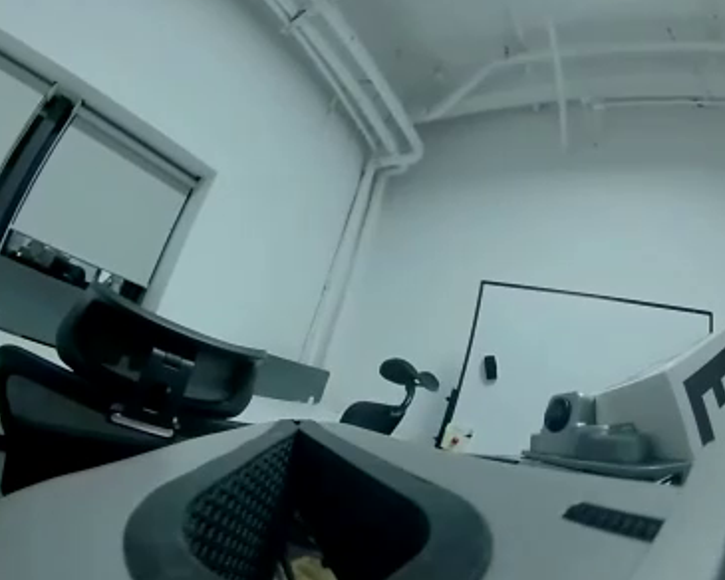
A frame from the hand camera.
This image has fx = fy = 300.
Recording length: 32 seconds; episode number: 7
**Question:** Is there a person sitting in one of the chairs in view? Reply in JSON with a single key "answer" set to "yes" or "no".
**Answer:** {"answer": "no"}

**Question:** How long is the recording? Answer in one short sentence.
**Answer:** The recording is 32 seconds long.

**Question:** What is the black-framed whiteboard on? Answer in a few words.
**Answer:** On the wall

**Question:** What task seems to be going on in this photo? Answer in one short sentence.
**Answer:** No clear task can be seen; the gripper does not seem to be handling anything in this office-like room.

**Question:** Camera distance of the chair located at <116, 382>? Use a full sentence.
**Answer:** Relative to the camera, the chair located at <116, 382> sits at a depth of 1.1 ft.

